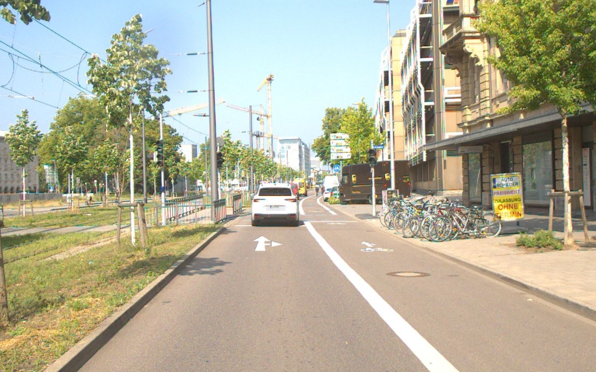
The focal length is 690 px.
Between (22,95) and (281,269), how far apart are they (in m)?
22.0

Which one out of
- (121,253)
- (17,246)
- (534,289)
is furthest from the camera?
(17,246)

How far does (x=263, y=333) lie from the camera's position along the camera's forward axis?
23.8ft

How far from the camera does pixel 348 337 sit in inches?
280

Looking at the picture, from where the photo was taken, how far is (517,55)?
15.0 m

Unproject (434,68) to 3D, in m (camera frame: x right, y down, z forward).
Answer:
(12.97, -10.68, 66.54)

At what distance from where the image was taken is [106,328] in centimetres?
683

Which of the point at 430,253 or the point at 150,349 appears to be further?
the point at 430,253

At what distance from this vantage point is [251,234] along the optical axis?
72.4 feet

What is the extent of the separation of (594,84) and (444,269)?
5715 mm

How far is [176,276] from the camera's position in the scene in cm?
1171

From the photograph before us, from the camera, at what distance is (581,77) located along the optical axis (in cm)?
1576

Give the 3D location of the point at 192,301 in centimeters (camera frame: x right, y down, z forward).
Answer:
(-142, 148, 931)

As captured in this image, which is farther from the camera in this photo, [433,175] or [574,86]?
[433,175]

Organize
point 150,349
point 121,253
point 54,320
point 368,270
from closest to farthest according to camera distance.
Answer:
point 150,349, point 54,320, point 368,270, point 121,253

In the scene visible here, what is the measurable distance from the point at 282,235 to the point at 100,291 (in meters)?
12.2

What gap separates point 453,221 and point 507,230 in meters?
1.80

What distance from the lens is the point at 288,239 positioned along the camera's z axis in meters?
20.2

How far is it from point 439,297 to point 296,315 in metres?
2.37

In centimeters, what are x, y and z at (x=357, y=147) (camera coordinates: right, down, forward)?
(509, -319, 5972)

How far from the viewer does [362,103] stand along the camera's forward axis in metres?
60.1

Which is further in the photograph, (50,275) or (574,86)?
(574,86)

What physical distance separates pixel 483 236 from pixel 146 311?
12112mm
